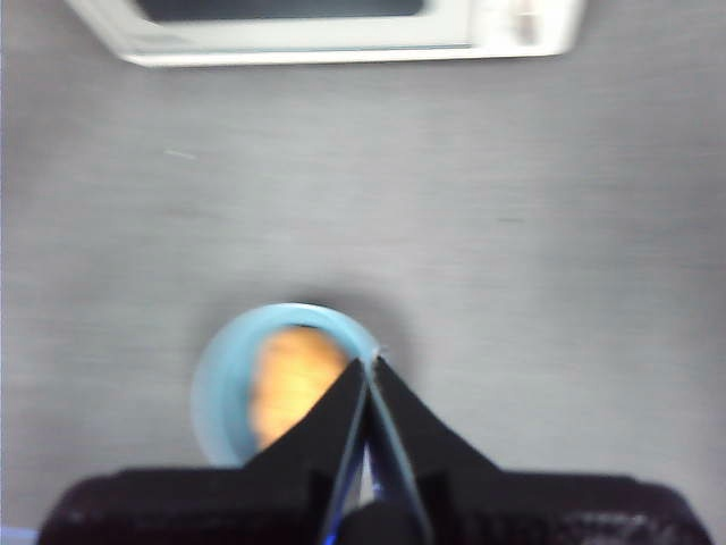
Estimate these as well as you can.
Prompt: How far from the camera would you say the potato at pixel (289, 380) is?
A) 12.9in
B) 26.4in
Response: A

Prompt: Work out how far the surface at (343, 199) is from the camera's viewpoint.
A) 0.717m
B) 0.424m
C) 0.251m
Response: B

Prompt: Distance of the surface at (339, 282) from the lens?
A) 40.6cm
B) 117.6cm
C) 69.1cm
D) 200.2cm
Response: A

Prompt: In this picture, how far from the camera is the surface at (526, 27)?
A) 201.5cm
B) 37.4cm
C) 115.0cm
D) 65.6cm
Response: B

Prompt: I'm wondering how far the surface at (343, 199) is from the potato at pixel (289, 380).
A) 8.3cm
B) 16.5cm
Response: B

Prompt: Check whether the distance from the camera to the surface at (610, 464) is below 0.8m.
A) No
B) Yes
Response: B

